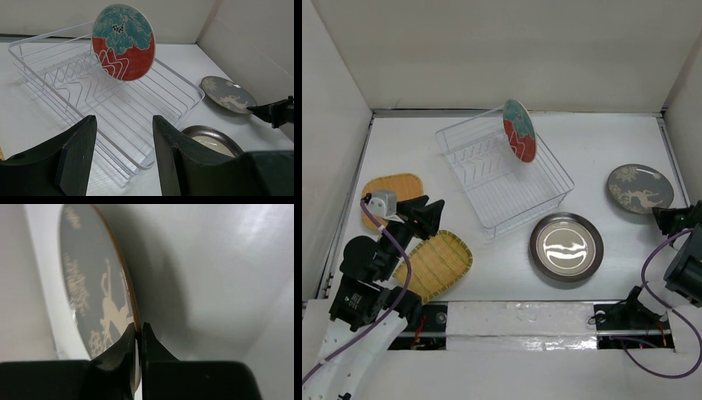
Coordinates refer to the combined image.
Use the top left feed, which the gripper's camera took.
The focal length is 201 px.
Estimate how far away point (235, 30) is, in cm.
88.1
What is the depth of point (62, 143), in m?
0.09
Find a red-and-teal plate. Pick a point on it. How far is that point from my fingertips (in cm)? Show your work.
Where the fingertips would meet: pixel (123, 118), depth ≈ 14.9 cm
Red-and-teal plate: pixel (123, 42), depth ≈ 55.1 cm
Forward = object depth − fingertip depth = 55.1 − 14.9 = 40.2 cm
Right of the fingertips ≈ -1.7 cm
Down from the fingertips ≈ -16.4 cm
Total distance = √(forward² + right² + down²) = √(40.2² + (-1.7)² + (-16.4)²) = 43.4 cm
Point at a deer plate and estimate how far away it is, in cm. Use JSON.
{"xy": [228, 95], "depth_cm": 75.8}
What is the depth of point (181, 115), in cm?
61.2
